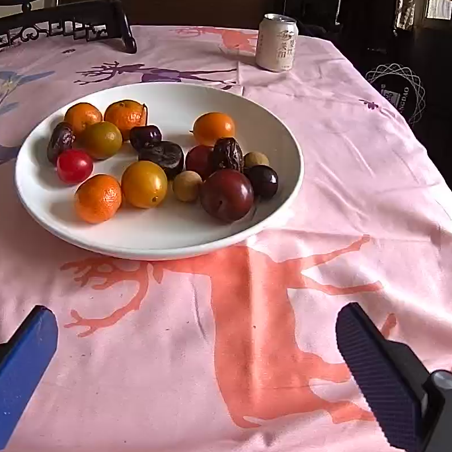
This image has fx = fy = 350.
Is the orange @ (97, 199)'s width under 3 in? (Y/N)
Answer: Y
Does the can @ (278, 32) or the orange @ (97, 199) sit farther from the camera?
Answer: the can
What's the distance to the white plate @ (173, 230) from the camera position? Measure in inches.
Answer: 10.6 in
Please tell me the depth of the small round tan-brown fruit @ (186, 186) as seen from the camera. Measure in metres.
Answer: 0.280 m
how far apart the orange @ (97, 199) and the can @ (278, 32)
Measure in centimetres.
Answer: 41.6 cm
